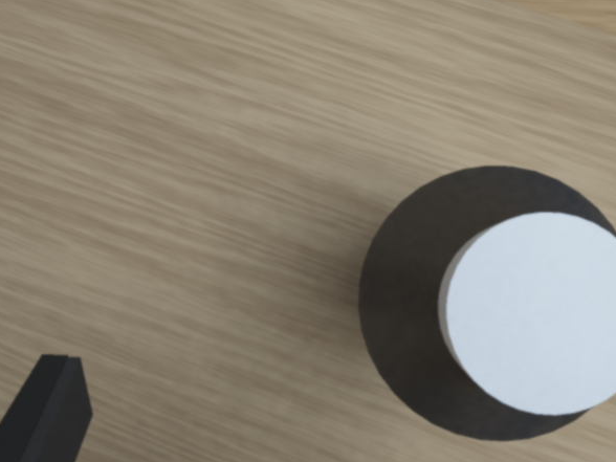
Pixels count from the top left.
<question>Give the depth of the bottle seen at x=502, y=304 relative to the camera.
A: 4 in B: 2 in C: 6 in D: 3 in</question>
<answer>A</answer>
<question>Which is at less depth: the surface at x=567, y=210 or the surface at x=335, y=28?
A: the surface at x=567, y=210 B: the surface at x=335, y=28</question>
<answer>A</answer>
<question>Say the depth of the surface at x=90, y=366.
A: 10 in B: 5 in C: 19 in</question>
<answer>A</answer>
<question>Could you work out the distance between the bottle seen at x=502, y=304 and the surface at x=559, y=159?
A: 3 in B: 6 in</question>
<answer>B</answer>
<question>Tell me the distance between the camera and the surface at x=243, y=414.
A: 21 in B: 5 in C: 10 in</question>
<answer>C</answer>
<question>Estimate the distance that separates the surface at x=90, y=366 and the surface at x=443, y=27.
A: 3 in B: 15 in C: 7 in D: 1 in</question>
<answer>C</answer>
